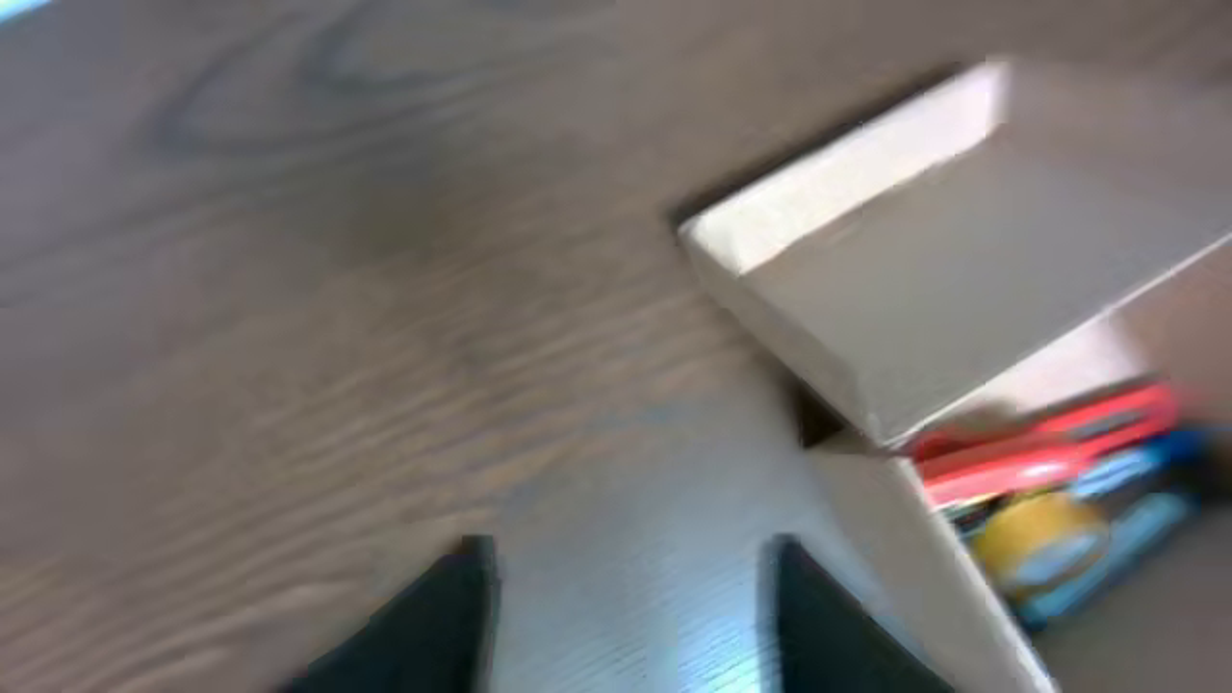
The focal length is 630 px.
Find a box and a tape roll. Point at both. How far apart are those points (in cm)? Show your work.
Box: at (938, 260), depth: about 28.2 cm
Tape roll: at (1042, 541), depth: about 29.7 cm
Offset across the image: about 14.5 cm
Depth offset = 29.7 - 28.2 = 1.5 cm
Total distance = sqrt(offset across the image^2 + depth offset^2) = sqrt(14.5^2 + 1.5^2) = 14.6 cm
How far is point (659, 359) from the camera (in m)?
0.33
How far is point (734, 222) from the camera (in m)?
0.32
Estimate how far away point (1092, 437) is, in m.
0.32
